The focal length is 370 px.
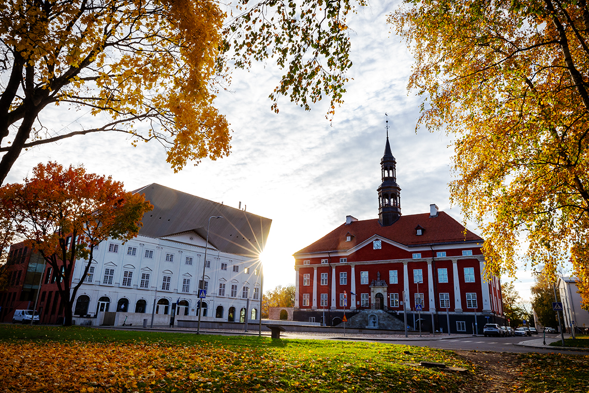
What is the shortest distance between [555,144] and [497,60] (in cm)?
323

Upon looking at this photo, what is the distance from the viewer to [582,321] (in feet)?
253

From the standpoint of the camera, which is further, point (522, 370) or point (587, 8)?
point (522, 370)

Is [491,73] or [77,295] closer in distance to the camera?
[491,73]

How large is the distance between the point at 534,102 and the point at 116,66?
36.8 feet

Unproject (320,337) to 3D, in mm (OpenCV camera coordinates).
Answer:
(1904, 10549, 28105)

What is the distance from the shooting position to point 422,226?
196 ft

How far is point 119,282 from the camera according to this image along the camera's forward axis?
48.0 m

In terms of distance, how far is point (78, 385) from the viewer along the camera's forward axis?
574cm

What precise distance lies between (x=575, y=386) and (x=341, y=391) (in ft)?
18.8

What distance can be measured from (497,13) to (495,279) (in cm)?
5280

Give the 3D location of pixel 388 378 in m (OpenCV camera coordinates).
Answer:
(2.13, 4.13, 8.52)

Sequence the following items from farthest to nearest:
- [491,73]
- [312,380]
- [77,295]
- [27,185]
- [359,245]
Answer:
[359,245]
[77,295]
[27,185]
[491,73]
[312,380]

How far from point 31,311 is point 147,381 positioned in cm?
5412

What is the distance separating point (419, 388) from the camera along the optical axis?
8009 millimetres

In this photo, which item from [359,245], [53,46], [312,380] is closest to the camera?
[53,46]

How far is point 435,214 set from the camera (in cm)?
6067

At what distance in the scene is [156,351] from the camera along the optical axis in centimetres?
1108

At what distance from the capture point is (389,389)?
303 inches

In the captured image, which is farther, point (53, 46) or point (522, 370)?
point (522, 370)

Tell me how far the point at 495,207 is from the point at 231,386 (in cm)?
1049

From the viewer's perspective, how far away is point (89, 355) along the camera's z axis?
9440 mm

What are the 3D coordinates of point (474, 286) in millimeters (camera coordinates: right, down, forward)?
(24043, 11995, 50582)
